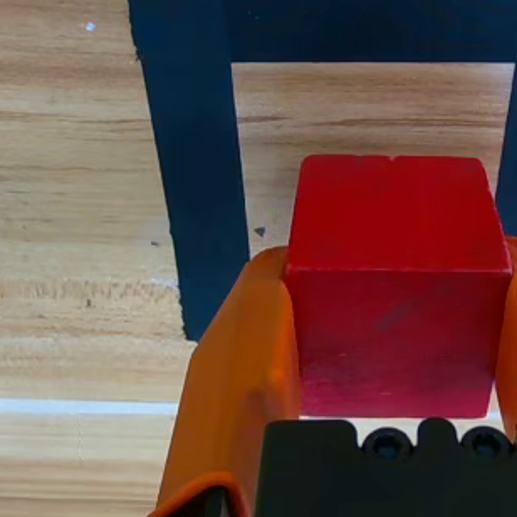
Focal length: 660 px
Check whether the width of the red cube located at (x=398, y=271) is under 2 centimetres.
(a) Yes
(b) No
(b) No

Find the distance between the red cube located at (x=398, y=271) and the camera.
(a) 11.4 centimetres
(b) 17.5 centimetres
(a) 11.4 centimetres

